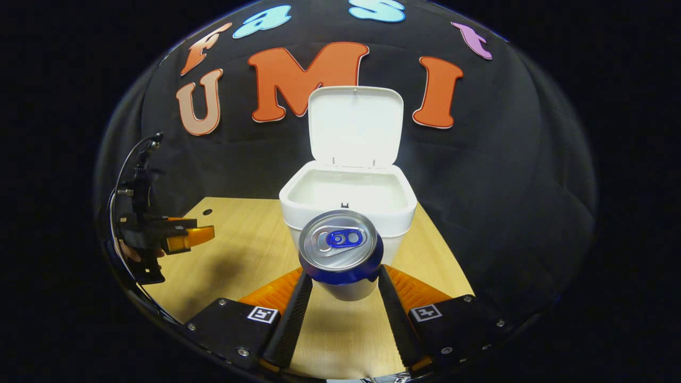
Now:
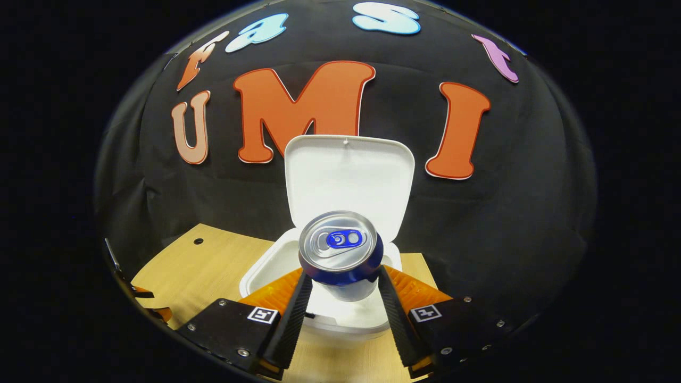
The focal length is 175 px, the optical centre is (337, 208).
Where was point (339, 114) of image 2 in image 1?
[342, 78]
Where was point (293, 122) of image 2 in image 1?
[304, 86]
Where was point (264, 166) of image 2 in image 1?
[276, 124]
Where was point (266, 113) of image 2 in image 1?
[280, 80]
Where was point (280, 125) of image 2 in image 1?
[293, 89]
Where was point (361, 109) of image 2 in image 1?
[359, 75]
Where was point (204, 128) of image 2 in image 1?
[216, 100]
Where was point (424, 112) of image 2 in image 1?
[409, 78]
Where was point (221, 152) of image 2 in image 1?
[232, 119]
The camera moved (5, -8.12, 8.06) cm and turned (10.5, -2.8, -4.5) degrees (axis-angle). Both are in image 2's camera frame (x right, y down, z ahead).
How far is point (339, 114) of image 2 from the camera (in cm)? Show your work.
Same point in image 1: (342, 78)
Lens distortion: too large to triangulate
Depth ≈ 29.3 cm
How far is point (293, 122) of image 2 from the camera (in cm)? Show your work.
Same point in image 1: (304, 86)
Lens distortion: too large to triangulate
Depth ≈ 31.7 cm
